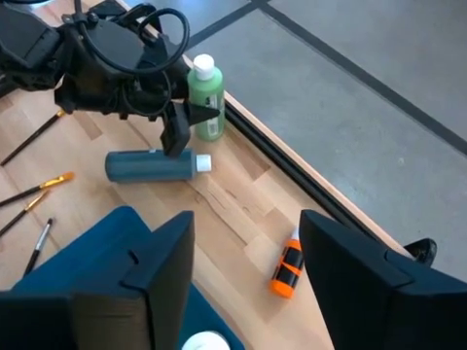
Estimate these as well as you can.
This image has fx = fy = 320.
The along-axis distance from the fingertips to the green bottle at (204, 78) works out to 0.354 metres.
From the end effector fingertips to the grey-blue bottle at (131, 165) it is 0.406 metres.
The sideways correction needed to align the end effector with the green bottle at (204, 78) is 0.038 metres to the left.
